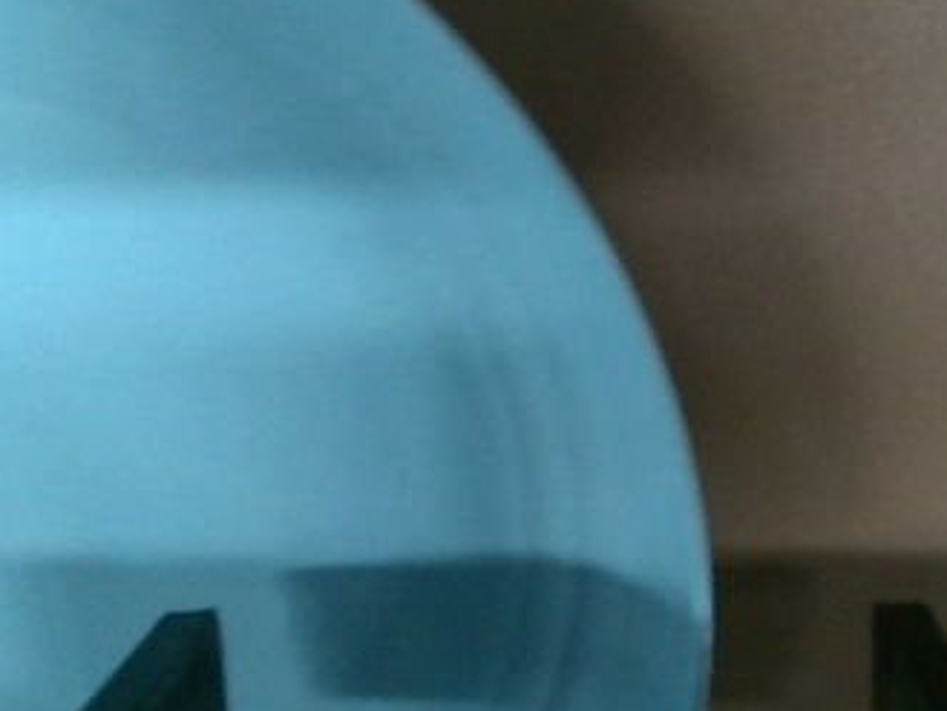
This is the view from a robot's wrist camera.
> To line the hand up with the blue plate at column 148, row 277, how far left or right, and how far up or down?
5.4 cm left and 5.3 cm up
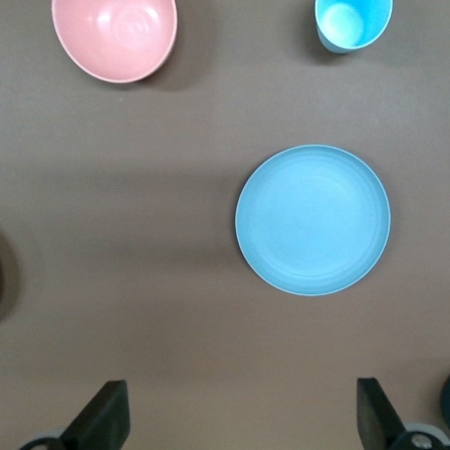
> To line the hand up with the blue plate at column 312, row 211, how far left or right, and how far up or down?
7.1 cm right and 6.0 cm up
